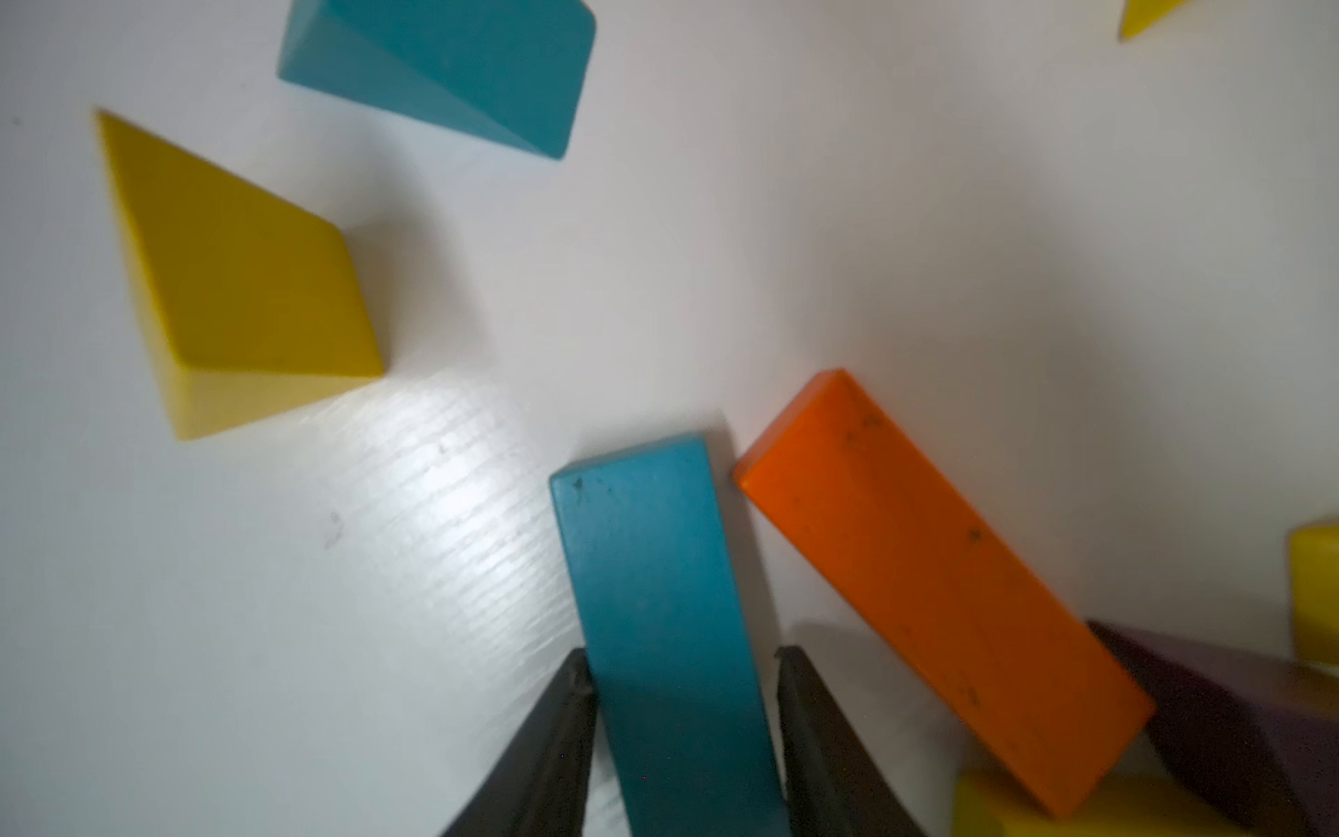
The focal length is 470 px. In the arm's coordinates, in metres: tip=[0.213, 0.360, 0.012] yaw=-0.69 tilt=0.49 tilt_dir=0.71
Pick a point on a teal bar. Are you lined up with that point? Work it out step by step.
Teal bar: pixel (651, 580)
Where the gripper would land: (681, 678)
Offset right in the image ≈ -0.007 m
Offset up in the image ≈ 0.021 m
Image right, in the arm's axes = (cos(yaw), sin(yaw)) = (cos(-0.69), sin(-0.69)) = (0.771, -0.637)
Image up, in the arm's axes = (-sin(yaw), cos(yaw)) = (0.637, 0.771)
Move = offset right × image right + offset up × image up = -0.007 × (0.771, -0.637) + 0.021 × (0.637, 0.771) = (0.008, 0.021) m
New position = tip + move = (0.213, 0.360) + (0.008, 0.021) = (0.221, 0.381) m
Length of the move = √(0.008² + 0.021²) = 0.022 m
Lined up (within 0.02 m)? 0.022 ≥ 0.02, so no
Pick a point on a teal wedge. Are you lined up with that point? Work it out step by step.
Teal wedge: pixel (450, 64)
Where the gripper would land: (681, 678)
Offset right in the image ≈ -0.041 m
Offset up in the image ≈ 0.105 m
Image right, in the arm's axes = (cos(yaw), sin(yaw)) = (cos(-0.69), sin(-0.69)) = (0.771, -0.637)
Image up, in the arm's axes = (-sin(yaw), cos(yaw)) = (0.637, 0.771)
Move = offset right × image right + offset up × image up = -0.041 × (0.771, -0.637) + 0.105 × (0.637, 0.771) = (0.035, 0.107) m
New position = tip + move = (0.213, 0.360) + (0.035, 0.107) = (0.248, 0.467) m
Length of the move = √(0.035² + 0.107²) = 0.113 m
Lined up (within 0.02 m)? 0.113 ≥ 0.02, so no
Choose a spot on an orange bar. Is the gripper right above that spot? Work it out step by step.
Orange bar: pixel (935, 580)
Where the gripper would land: (681, 678)
Offset right in the image ≈ 0.049 m
Offset up in the image ≈ 0.019 m
Image right, in the arm's axes = (cos(yaw), sin(yaw)) = (cos(-0.69), sin(-0.69)) = (0.771, -0.637)
Image up, in the arm's axes = (-sin(yaw), cos(yaw)) = (0.637, 0.771)
Move = offset right × image right + offset up × image up = 0.049 × (0.771, -0.637) + 0.019 × (0.637, 0.771) = (0.050, -0.017) m
New position = tip + move = (0.213, 0.360) + (0.050, -0.017) = (0.263, 0.343) m
Length of the move = √(0.050² + (-0.017)²) = 0.053 m
Lined up (within 0.02 m)? 0.053 ≥ 0.02, so no
